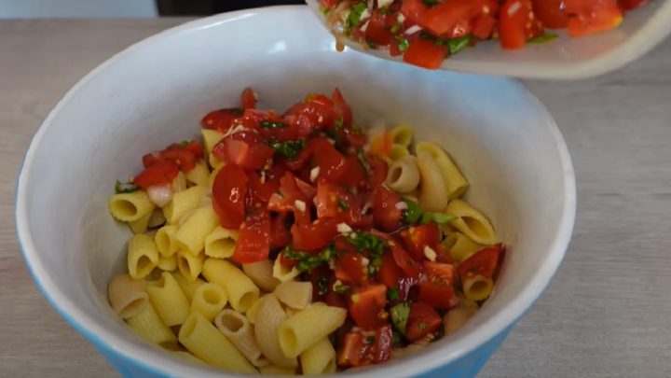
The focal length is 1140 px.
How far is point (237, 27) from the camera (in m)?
0.563
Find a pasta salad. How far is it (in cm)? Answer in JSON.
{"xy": [298, 242], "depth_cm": 51.9}
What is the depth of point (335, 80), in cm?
58.1
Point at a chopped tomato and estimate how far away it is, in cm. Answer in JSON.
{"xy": [244, 150], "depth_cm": 53.8}
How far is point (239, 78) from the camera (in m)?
0.577
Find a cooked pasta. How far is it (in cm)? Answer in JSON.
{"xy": [212, 344], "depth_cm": 49.4}
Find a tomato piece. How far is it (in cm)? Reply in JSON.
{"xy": [230, 195], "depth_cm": 53.2}
